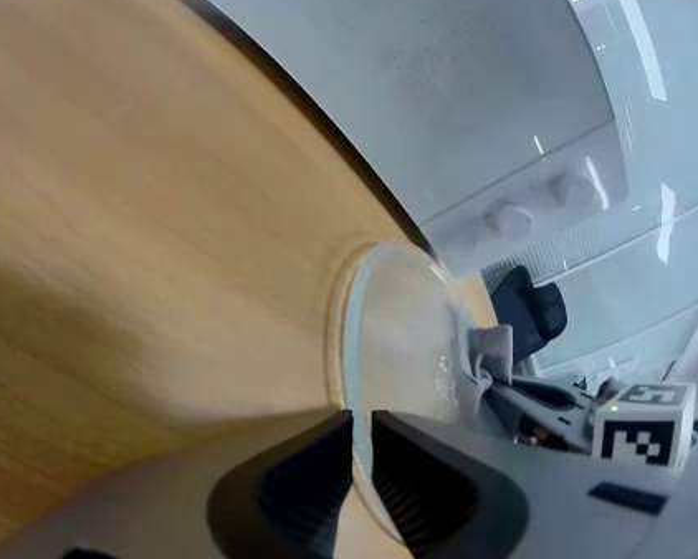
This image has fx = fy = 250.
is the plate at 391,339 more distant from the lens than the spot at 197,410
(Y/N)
Y
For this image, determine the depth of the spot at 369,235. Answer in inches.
8.5in from the camera.
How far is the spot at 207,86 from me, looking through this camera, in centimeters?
About 13.2cm.
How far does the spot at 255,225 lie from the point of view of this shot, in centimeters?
It's roughly 12.2cm from the lens.
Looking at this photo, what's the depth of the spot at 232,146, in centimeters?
I'd estimate 13.1cm.
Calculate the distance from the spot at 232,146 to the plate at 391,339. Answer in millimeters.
~152mm
